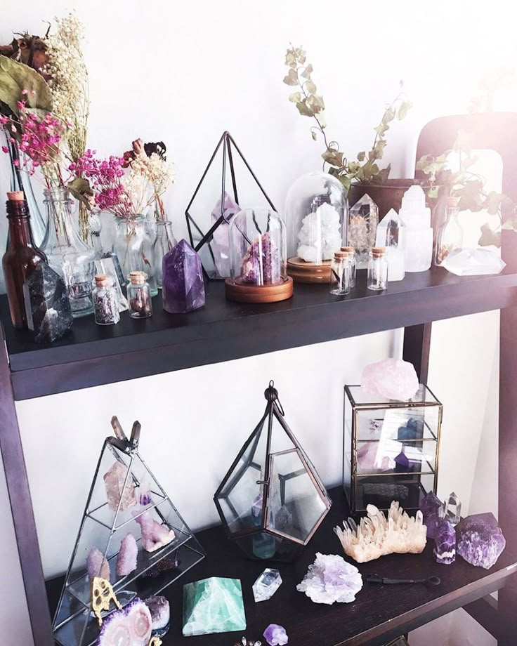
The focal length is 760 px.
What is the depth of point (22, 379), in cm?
77.6
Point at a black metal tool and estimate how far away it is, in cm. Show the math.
Position in the image: (402, 581)
Opposite edges: (365, 579), (441, 581)
Size in the image = sqrt((441 - 365)^2 + (581 - 579)^2) = 76 px
Actual size: about 10.4 cm
Depth = focal length * actual size / size in the image = 760 * 10.4 / 76 = 104.0 cm
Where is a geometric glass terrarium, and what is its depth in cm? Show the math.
Position in the image: (271, 491)
Opposite edges: (271, 381), (271, 559)
Size in the image = 559 - 381 = 178 px
Actual size: about 24.8 cm
Depth = focal length * actual size / size in the image = 760 * 24.8 / 178 = 105.9 cm
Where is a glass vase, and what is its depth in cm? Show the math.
Position in the image: (68, 251)
Opposite edges: (53, 188), (85, 314)
Size in the image = sqrt((85 - 53)^2 + (314 - 188)^2) = 130 px
Actual size: about 14.9 cm
Depth = focal length * actual size / size in the image = 760 * 14.9 / 130 = 87.1 cm
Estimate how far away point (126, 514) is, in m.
0.987
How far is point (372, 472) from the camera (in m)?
1.153
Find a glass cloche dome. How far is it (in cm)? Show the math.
Position in the image: (315, 226)
Opposite edges: (309, 281), (320, 173)
Size in the image = sqrt((320 - 309)^2 + (281 - 173)^2) = 109 px
Actual size: about 14.4 cm
Depth = focal length * actual size / size in the image = 760 * 14.4 / 109 = 100.4 cm
